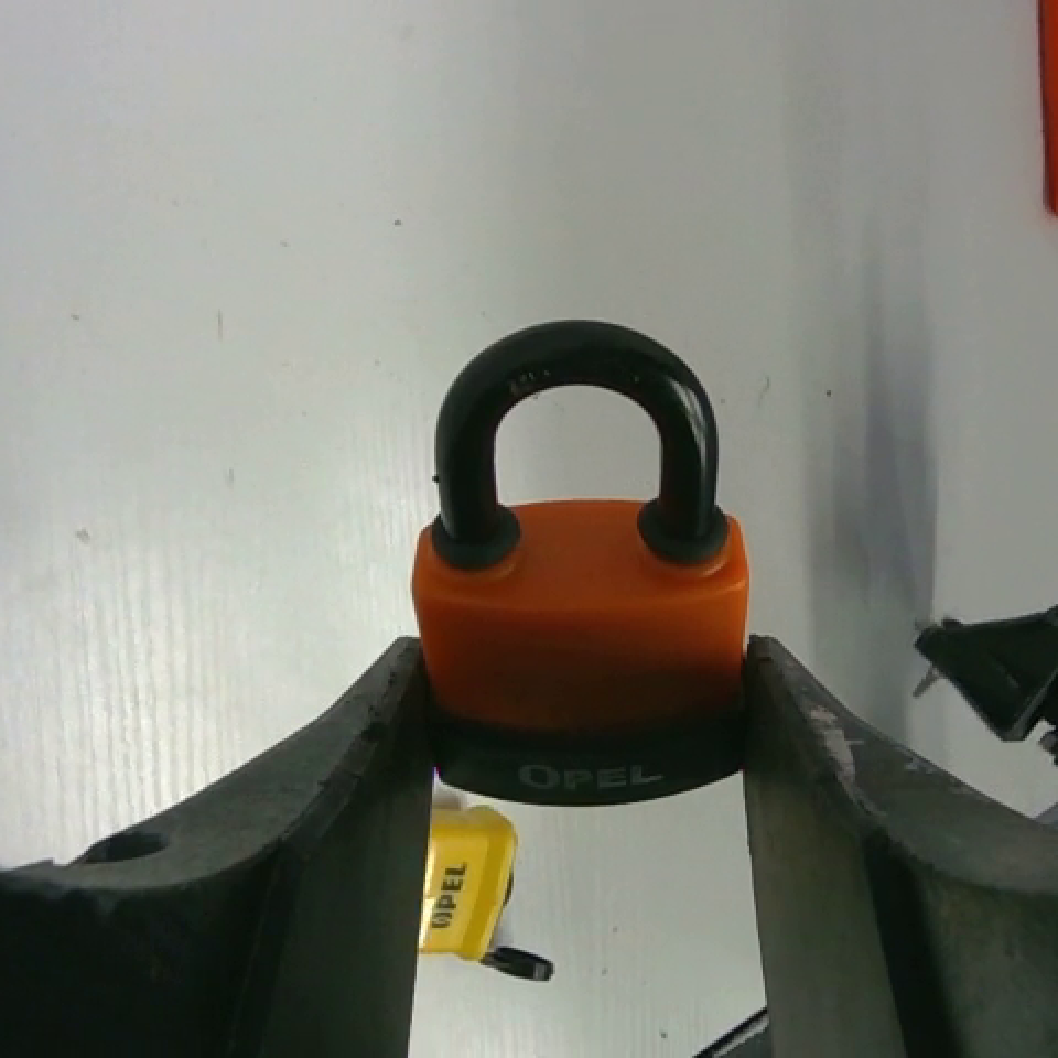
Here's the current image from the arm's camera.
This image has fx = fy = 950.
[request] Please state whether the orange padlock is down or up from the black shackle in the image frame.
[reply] Down
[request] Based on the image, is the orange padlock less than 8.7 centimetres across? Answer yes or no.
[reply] Yes
